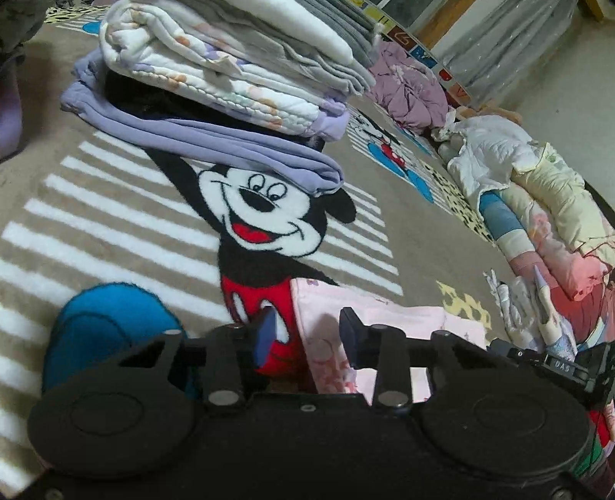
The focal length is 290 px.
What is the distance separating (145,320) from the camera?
115 millimetres

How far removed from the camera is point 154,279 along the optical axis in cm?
13.0

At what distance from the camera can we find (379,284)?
0.789ft

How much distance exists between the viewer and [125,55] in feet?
0.42

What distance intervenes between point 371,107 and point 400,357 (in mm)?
989

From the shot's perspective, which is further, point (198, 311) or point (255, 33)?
point (255, 33)

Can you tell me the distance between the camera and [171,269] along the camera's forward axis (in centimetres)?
14.0

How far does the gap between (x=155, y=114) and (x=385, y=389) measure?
9.20 inches

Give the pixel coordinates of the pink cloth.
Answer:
[384,319]

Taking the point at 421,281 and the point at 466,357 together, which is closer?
the point at 466,357

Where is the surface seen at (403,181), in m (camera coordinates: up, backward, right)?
(0.123, -0.498, 0.175)

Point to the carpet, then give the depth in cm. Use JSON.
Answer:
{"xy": [404, 239], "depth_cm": 33.4}

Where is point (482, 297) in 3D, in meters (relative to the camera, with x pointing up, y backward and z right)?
(-0.079, -0.394, 0.280)

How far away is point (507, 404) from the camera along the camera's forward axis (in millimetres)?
46

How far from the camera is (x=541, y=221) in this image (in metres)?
0.65

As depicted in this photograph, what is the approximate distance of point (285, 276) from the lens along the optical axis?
0.607ft

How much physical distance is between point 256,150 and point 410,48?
1475 mm

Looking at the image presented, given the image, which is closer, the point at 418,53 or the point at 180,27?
the point at 180,27

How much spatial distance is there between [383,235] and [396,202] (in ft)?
0.39
